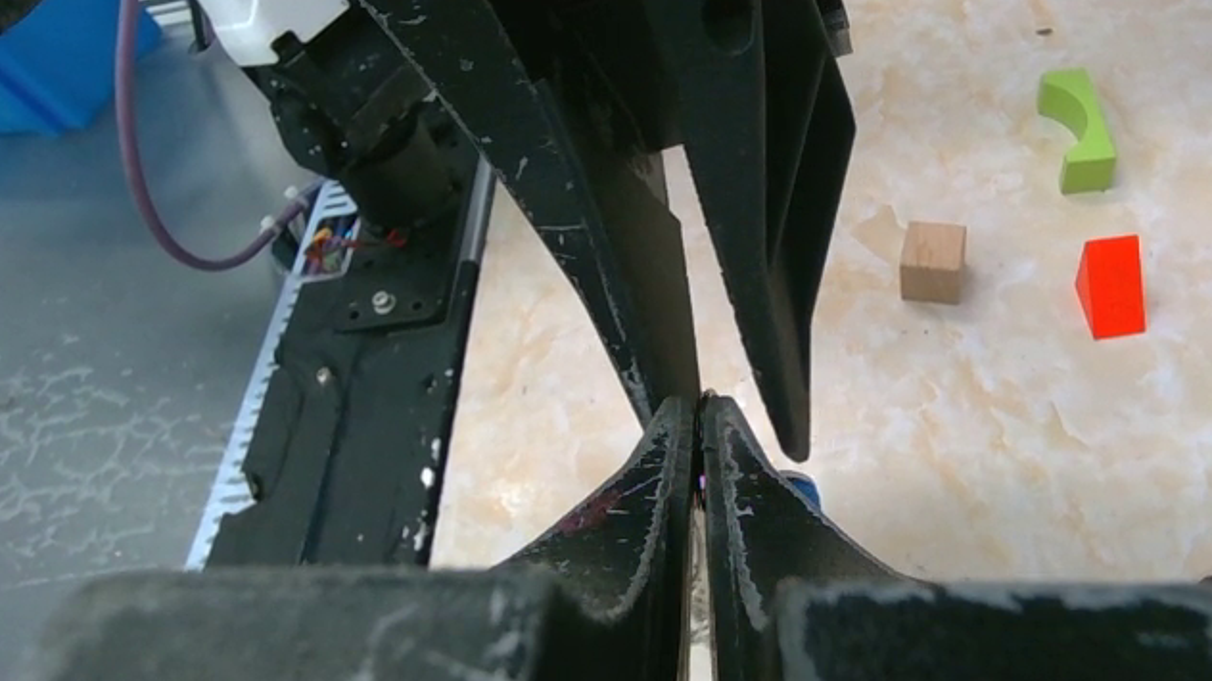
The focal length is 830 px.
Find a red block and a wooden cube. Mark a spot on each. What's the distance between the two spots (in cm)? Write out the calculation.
Red block: pixel (1111, 263), depth ~ 39.9 cm
Wooden cube: pixel (936, 240), depth ~ 42.2 cm
Gap across the image ~ 8.0 cm
Depth gap = 42.2 - 39.9 = 2.3 cm
Straight-line distance = sqrt(gap across the image**2 + depth gap**2) = sqrt(8.0**2 + 2.3**2) = 8.3 cm
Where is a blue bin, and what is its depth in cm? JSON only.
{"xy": [33, 81], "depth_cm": 64.2}
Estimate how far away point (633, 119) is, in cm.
17.3
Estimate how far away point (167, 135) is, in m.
0.658
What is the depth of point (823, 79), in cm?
17.0
